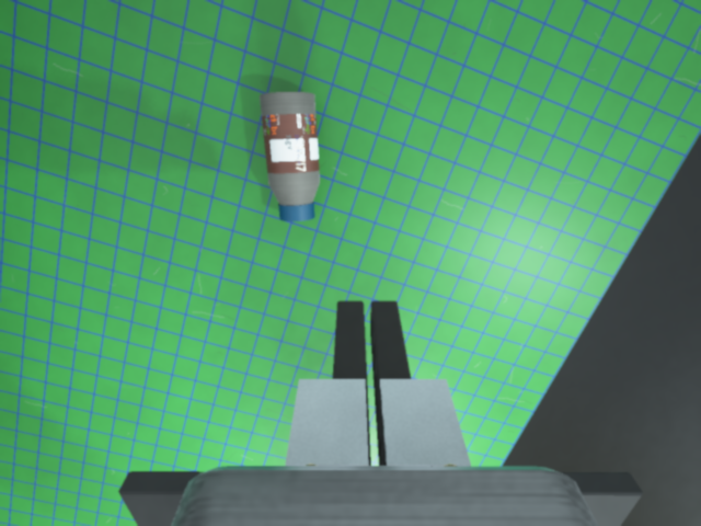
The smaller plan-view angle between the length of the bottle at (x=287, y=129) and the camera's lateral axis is 88 deg.
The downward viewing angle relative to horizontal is 72 deg.
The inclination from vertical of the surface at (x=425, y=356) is 90 deg.
